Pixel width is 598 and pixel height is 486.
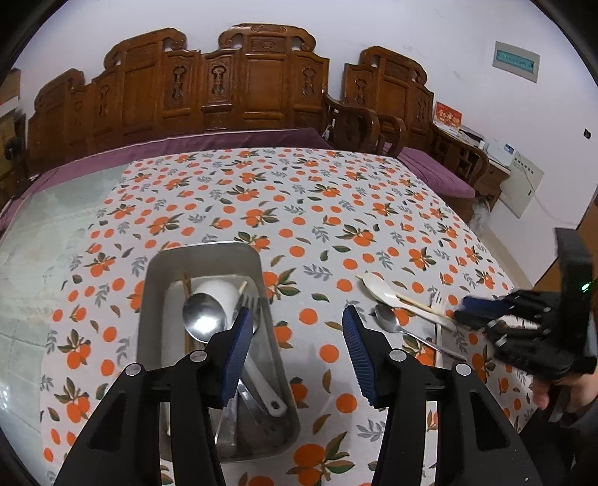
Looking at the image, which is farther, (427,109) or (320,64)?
(427,109)

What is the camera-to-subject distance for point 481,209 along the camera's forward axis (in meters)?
1.300

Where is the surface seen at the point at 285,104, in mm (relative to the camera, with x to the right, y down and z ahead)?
(-69, -800, 1043)

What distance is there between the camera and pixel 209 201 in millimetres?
381

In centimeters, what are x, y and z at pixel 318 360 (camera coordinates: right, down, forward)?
(2.1, 10.8, 21.7)

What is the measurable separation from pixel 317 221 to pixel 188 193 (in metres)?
0.251

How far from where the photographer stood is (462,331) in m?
0.253

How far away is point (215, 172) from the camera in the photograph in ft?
1.525

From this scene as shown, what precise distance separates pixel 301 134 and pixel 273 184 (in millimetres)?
761

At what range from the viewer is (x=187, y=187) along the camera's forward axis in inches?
16.18

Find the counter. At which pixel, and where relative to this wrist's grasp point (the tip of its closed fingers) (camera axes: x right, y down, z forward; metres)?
[299,194], offset (0.001, -0.149, 0.300)

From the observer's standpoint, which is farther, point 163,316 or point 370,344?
point 163,316

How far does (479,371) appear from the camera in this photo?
0.680ft

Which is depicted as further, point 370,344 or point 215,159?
point 215,159

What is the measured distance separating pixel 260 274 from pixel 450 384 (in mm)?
201

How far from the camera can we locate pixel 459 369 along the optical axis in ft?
0.202

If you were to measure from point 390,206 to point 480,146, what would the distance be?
1.594 metres

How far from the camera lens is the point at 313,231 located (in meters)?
0.357
